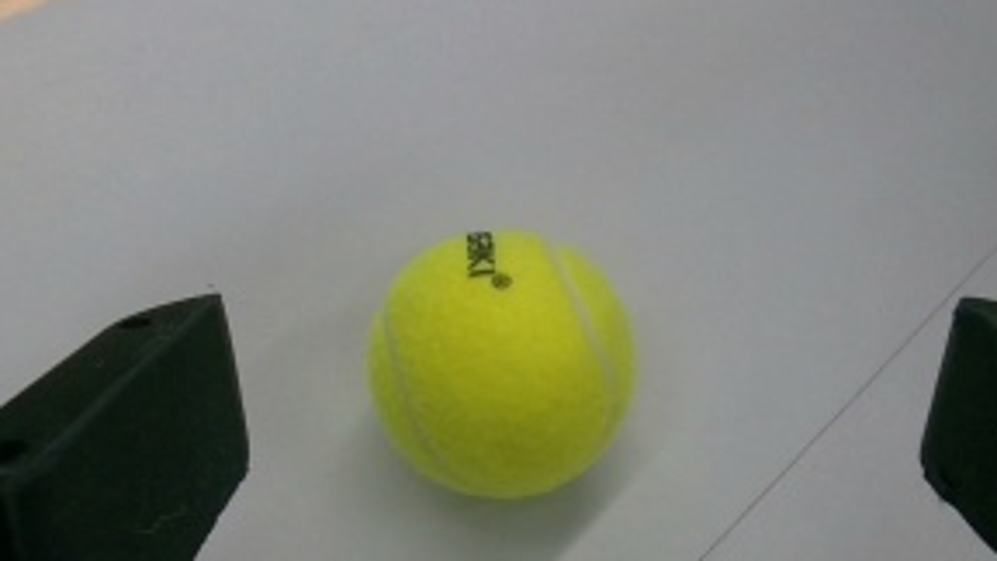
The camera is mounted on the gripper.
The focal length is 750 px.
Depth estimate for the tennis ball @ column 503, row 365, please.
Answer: Maybe 15.9 centimeters.
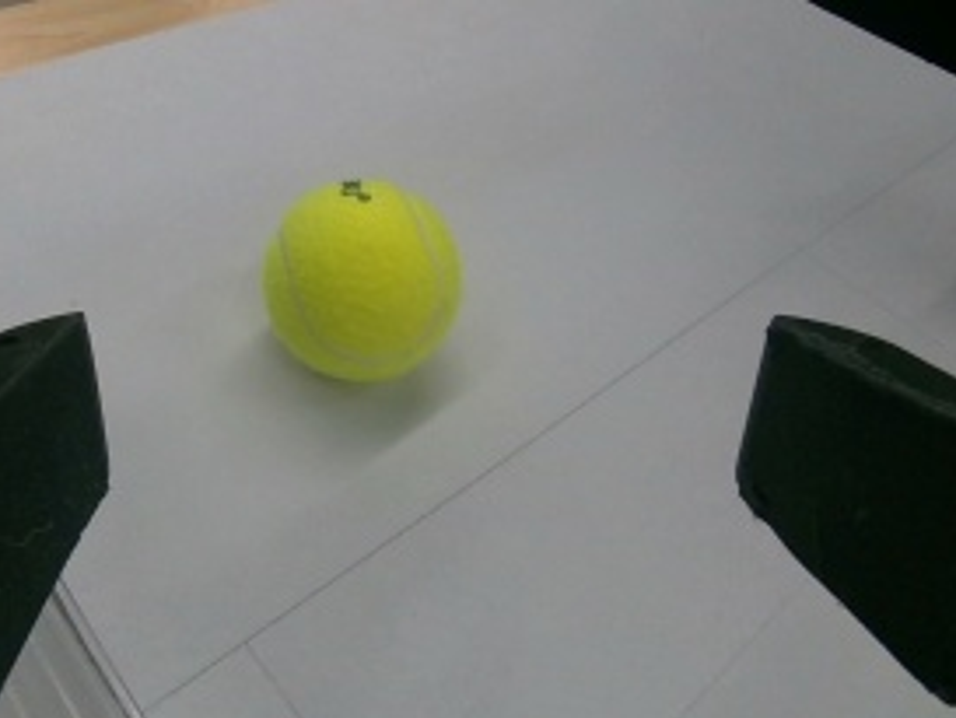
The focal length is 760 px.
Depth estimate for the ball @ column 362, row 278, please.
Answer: Maybe 22.6 centimeters.
